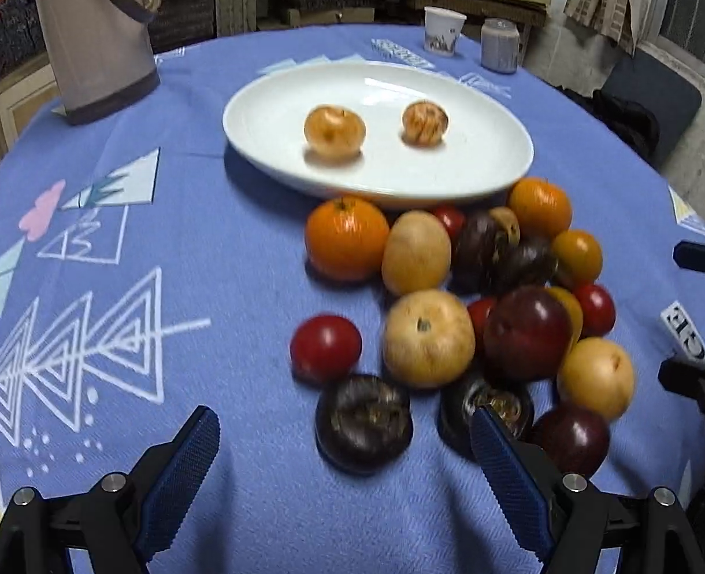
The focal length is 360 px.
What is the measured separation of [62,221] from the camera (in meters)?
0.226

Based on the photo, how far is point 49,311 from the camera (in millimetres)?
173

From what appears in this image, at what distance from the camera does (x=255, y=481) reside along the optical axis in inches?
5.07

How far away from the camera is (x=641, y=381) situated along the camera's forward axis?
161 millimetres

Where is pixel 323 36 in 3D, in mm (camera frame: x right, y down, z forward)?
(-52, -476, 550)

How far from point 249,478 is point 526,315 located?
0.428ft

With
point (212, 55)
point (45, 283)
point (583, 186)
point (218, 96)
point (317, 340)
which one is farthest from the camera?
point (212, 55)

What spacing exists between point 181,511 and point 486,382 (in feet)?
0.411

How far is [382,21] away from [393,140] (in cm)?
138.5

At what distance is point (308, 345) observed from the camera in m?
0.145

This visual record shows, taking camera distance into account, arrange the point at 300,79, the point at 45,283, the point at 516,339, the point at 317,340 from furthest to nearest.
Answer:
the point at 300,79 > the point at 45,283 > the point at 317,340 > the point at 516,339

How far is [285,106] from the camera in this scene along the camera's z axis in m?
0.305

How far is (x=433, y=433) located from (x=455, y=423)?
15 mm

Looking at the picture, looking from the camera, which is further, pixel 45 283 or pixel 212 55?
pixel 212 55

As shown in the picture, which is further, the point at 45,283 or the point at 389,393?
the point at 45,283

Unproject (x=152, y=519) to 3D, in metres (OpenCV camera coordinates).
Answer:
(-0.045, 0.051, 0.057)

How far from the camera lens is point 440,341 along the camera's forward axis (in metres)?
0.143

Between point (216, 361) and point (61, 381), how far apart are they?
10.0 centimetres

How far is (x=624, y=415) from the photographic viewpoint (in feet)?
0.484

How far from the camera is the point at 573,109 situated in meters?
0.422

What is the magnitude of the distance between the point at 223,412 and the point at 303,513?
0.058m

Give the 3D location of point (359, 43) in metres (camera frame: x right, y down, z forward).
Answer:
(0.014, -0.431, 0.521)
